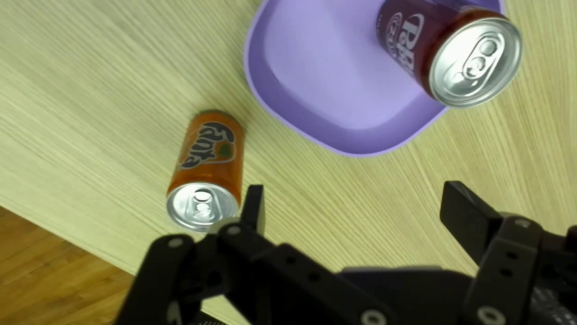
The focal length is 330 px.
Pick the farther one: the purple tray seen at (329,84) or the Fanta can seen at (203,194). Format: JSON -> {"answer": "purple tray"}
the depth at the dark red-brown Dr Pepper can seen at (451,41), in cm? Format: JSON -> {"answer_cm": 18.2}
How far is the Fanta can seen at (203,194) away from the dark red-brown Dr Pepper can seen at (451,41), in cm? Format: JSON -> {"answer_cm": 18.9}
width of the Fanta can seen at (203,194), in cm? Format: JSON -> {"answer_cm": 5.2}
